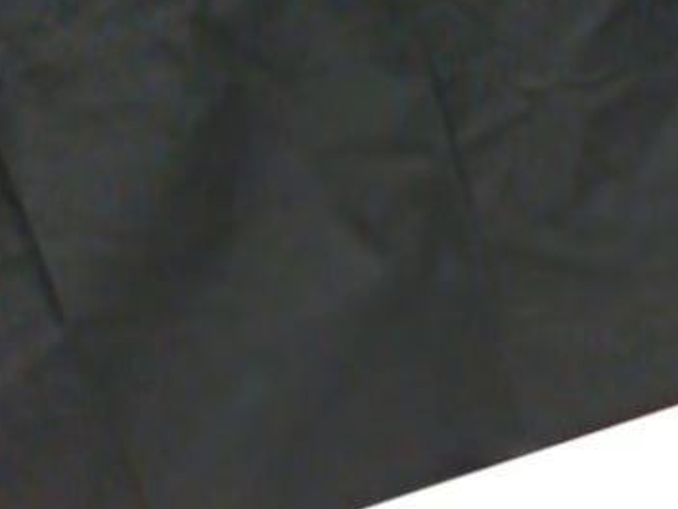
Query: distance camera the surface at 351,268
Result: roughly 56.8 cm
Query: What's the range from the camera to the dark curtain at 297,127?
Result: roughly 55.1 cm
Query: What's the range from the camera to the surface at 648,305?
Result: roughly 58.4 cm
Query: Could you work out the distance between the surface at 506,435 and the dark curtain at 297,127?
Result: roughly 19.4 cm
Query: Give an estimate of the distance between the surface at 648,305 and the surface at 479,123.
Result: roughly 13.2 cm
